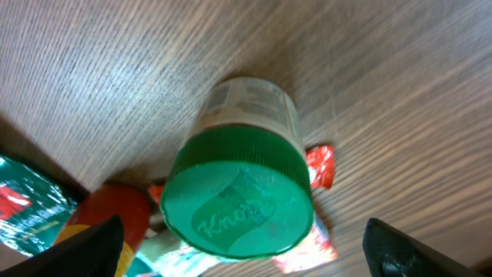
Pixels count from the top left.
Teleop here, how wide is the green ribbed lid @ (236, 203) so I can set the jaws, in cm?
Around 6 centimetres.
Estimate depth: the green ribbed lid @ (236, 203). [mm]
Around 100 millimetres.
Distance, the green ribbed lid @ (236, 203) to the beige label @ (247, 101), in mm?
Around 49 millimetres.
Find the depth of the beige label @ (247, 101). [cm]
Around 12 centimetres.
